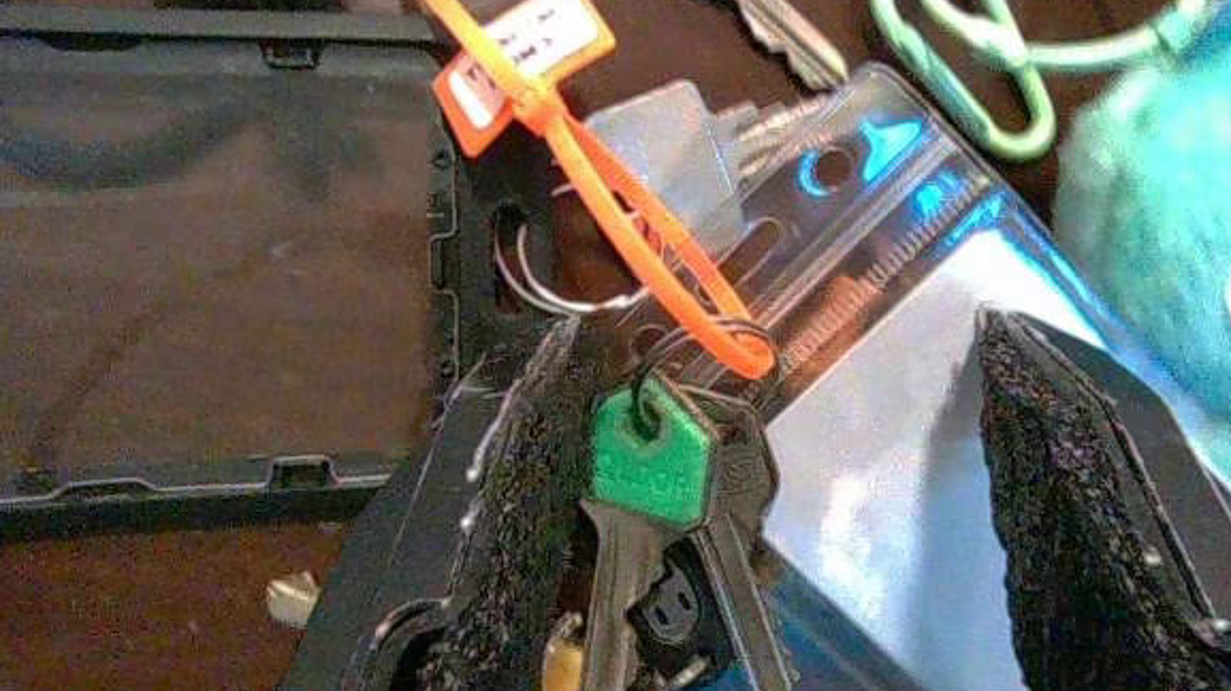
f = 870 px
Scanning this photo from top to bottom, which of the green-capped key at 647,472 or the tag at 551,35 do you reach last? The green-capped key.
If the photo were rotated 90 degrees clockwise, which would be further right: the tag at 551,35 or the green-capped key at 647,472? The tag.
